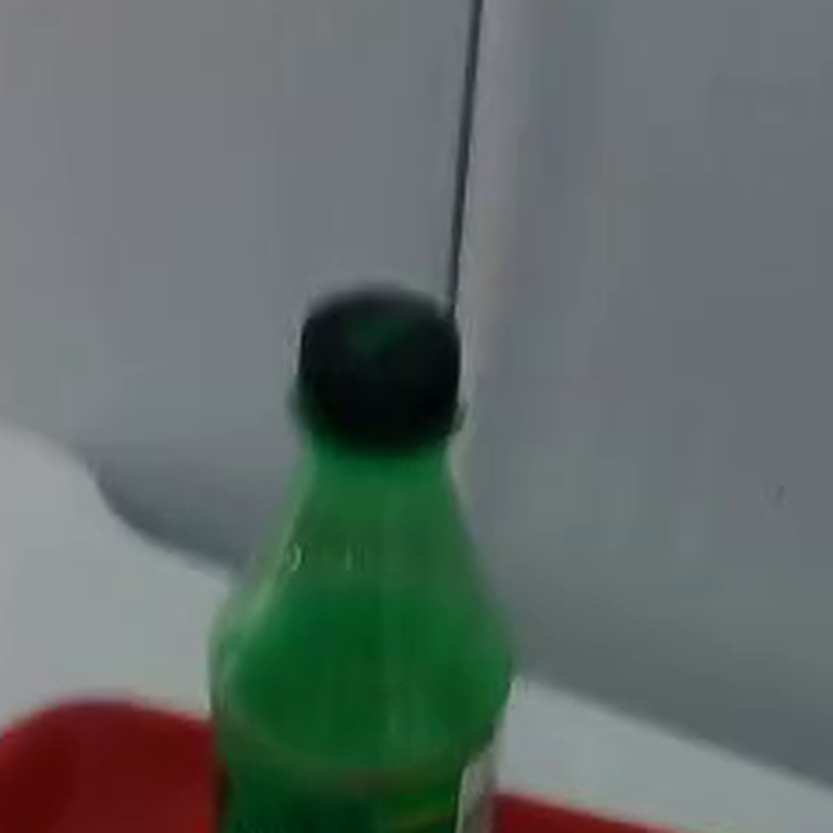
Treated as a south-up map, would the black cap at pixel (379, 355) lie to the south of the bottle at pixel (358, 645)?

yes

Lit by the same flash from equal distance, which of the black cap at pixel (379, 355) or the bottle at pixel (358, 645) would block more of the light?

the bottle

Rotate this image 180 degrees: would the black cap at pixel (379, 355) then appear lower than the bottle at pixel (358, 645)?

yes

